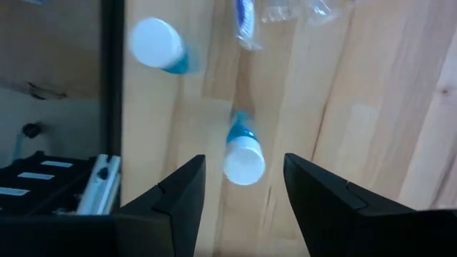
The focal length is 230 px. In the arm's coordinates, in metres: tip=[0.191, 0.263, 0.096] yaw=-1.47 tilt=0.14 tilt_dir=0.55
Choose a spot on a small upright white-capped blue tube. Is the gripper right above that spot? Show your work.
Small upright white-capped blue tube: pixel (243, 158)
Spot straight below the gripper: (248, 155)
Error right in the picture: about -0.002 m
Error up in the picture: about -0.002 m
Picture right, in the arm's axes = (cos(yaw), sin(yaw)) = (cos(-1.47), sin(-1.47)) = (0.101, -0.995)
Picture up, in the arm's axes = (-sin(yaw), cos(yaw)) = (0.995, 0.101)
Move = error right * picture right + error up * picture up = -0.002 * (0.101, -0.995) + (-0.002) * (0.995, 0.101) = (-0.002, 0.002) m
Goal = tip + move = (0.191, 0.263) + (-0.002, 0.002) = (0.189, 0.265) m
Length of the move = sqrt((-0.002)^2 + 0.002^2) = 0.003 m
Lined up (within 0.02 m)? 0.003 < 0.02, so yes
